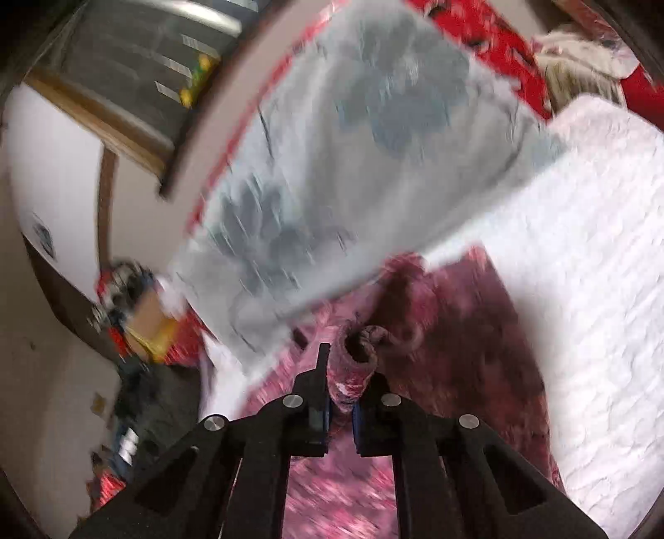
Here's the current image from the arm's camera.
- Is the surface at x=244, y=203 farther from the camera than the pillow at x=353, y=165, or is it the other way around?
- the surface at x=244, y=203
- Give me the range from the camera to the garment at x=456, y=331. (in m)
- 0.166 m
- Not the pixel distance, the real one: how far is the garment at x=456, y=331 from the surface at x=223, y=426 in m?
- 0.158 m
- Is the surface at x=333, y=87 nearer the camera than the surface at x=165, y=131, or is it the reverse?
- the surface at x=333, y=87
